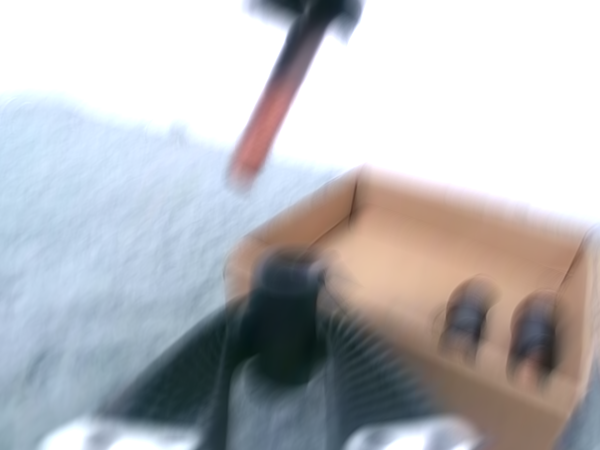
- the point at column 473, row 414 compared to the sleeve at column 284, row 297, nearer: The sleeve at column 284, row 297.
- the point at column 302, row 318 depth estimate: 10.6 cm.
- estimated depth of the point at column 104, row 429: 7.0 cm.
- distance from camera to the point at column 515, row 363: 20.4 cm.
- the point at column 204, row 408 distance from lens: 8.3 cm.
